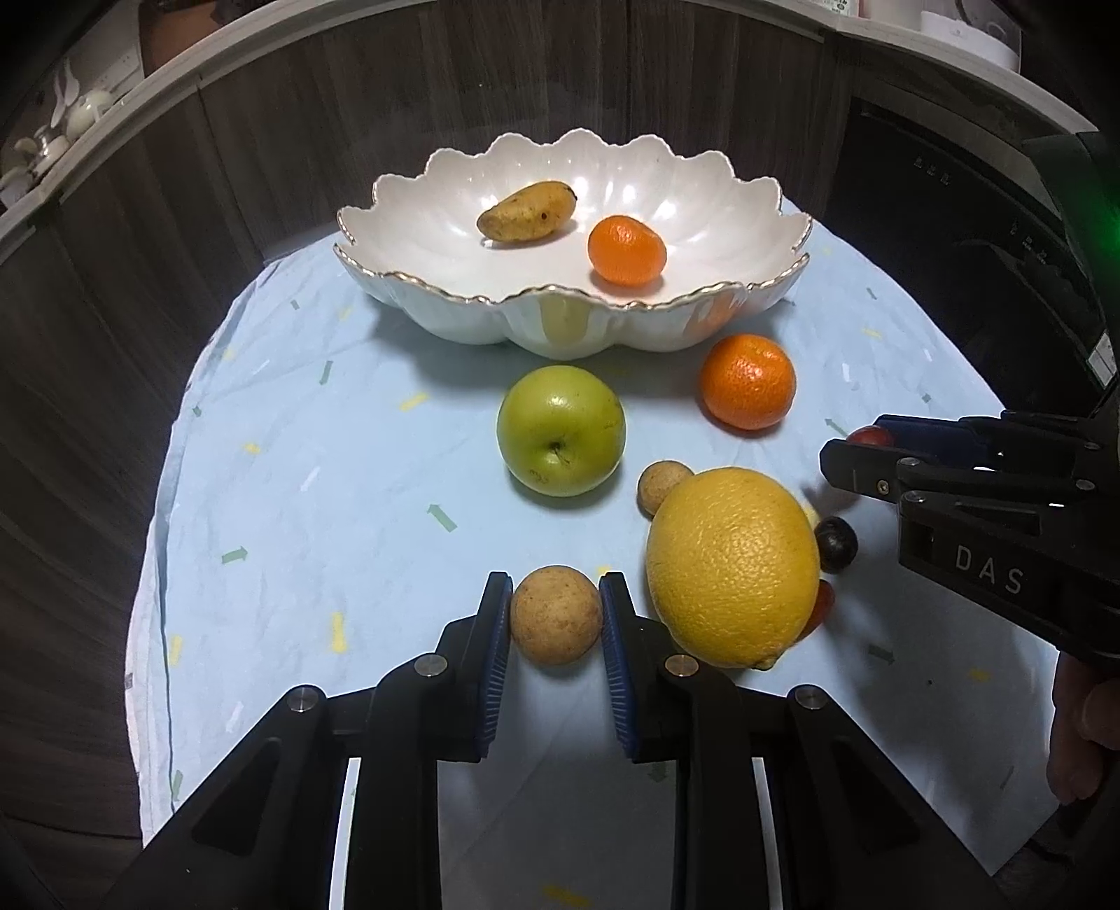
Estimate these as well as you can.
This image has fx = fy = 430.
> Determine whether the white bowl or the small tan fruit @ (659, 478) is closer to the camera.
The small tan fruit.
> I'm about to grab the green apple. How wide is it? Round it.
4 centimeters.
